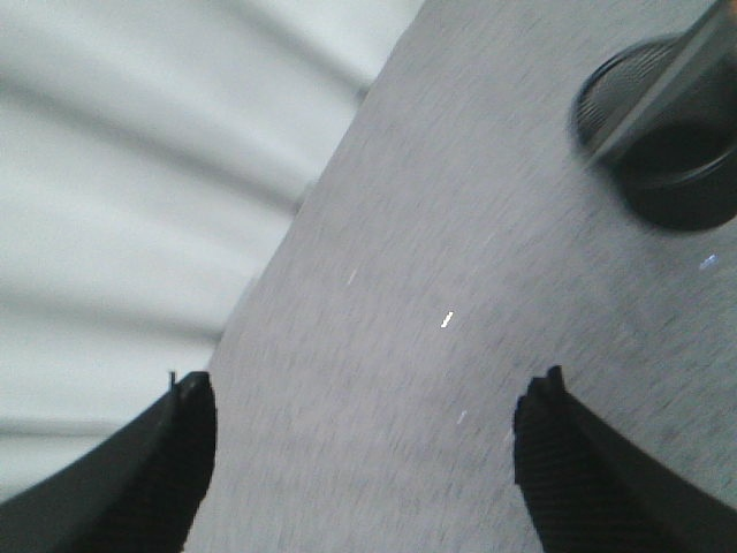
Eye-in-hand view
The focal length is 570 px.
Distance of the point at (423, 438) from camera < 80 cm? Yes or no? Yes.
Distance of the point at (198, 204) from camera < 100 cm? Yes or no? Yes.
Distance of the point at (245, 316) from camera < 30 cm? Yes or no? No.
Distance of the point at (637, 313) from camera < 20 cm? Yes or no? No.
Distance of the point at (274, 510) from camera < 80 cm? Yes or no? Yes.
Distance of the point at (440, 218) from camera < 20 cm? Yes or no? No.
